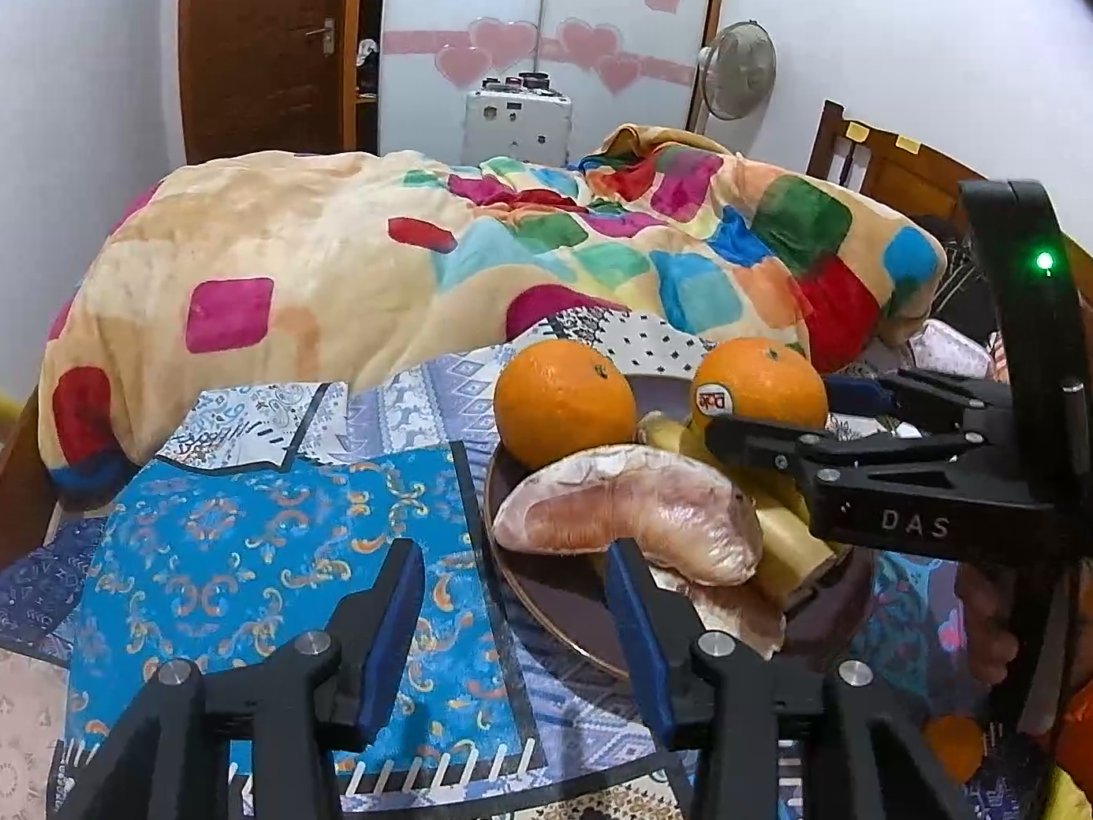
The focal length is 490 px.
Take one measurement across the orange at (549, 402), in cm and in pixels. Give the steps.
Actual size: about 6.3 cm
Edges: (495, 418), (626, 380)
Size in pixels = sqrt((626 - 495)^2 + (418 - 380)^2) = 136 px
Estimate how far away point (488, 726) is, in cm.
15.0
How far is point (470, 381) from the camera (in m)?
0.380
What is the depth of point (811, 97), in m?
1.193
